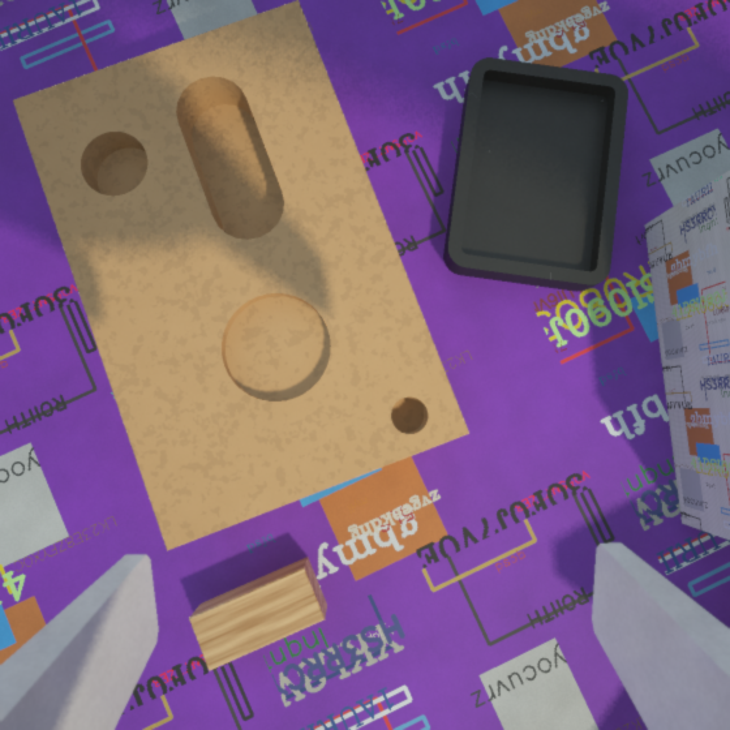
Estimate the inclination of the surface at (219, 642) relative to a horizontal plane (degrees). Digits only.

0

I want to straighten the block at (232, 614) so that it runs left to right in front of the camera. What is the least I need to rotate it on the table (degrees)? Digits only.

23

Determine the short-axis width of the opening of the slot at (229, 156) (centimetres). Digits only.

2.9

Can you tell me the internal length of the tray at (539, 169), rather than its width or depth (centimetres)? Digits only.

9.1

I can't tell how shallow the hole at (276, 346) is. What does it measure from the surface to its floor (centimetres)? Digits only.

0.6

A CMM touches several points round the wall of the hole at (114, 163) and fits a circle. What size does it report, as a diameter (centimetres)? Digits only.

2.6

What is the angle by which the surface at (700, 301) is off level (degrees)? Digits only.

90

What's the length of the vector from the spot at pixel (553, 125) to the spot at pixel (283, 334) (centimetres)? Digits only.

17.0

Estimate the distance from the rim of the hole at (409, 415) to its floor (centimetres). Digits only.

1.4

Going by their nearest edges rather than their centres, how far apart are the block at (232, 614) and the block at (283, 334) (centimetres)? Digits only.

3.2

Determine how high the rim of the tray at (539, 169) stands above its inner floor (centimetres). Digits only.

0.8

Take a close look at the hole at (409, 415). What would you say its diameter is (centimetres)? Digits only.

1.4

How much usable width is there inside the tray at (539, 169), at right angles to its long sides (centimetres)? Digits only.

6.4

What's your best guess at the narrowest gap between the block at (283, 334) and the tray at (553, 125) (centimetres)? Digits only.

2.8

